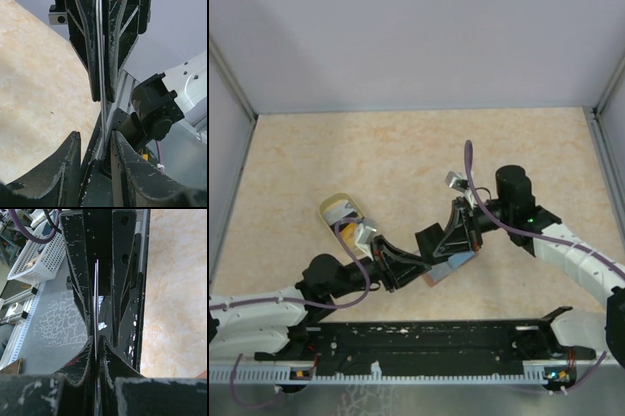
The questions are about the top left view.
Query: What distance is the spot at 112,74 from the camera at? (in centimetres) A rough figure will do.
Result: Somewhere near 14 cm.
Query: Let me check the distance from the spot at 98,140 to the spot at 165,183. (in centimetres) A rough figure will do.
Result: My estimate is 40 cm.
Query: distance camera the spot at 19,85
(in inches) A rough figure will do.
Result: Somewhere near 17 in.
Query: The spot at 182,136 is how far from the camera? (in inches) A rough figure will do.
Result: 28 in, roughly.
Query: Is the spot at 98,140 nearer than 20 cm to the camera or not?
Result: Nope
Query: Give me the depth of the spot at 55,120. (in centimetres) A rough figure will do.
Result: About 44 cm.
